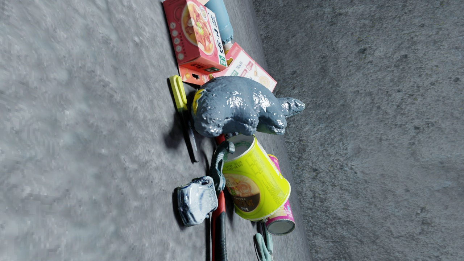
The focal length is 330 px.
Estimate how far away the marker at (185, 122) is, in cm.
45.8
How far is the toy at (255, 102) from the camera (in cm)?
55.6
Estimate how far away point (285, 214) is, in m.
0.812
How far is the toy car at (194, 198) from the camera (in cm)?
41.5
